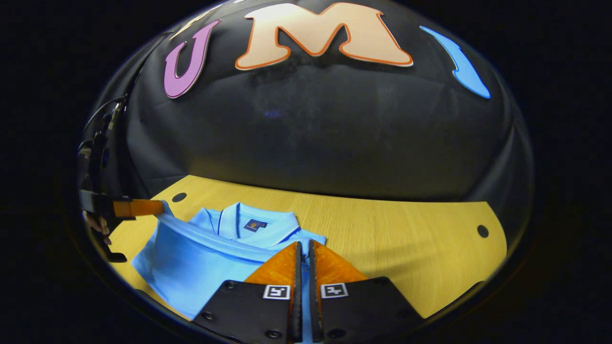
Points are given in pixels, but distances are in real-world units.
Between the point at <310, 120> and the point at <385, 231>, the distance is 10.8 inches.
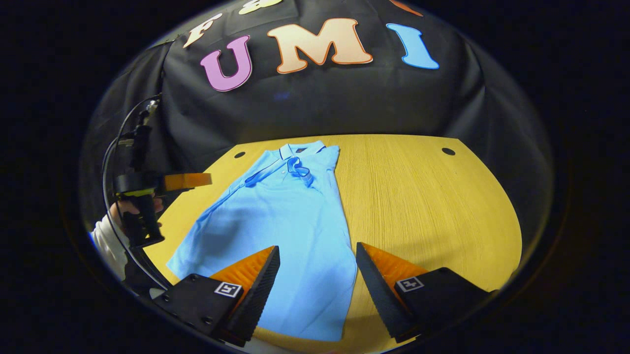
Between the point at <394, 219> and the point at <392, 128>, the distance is 18.6 inches.
